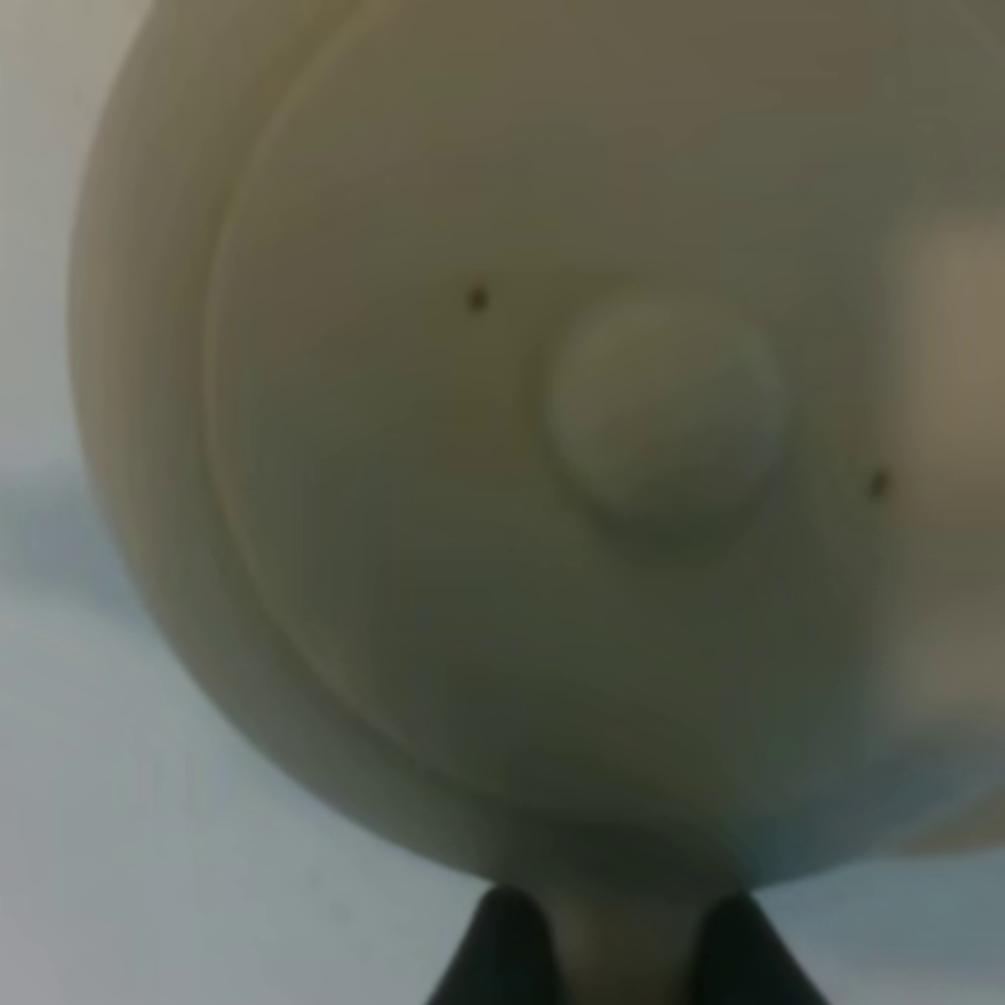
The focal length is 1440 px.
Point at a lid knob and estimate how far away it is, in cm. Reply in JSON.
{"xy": [668, 410], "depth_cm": 9.1}
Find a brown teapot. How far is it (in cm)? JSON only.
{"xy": [689, 575], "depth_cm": 9.6}
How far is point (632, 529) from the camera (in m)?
0.094
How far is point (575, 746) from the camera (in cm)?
9.9
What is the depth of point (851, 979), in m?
0.245
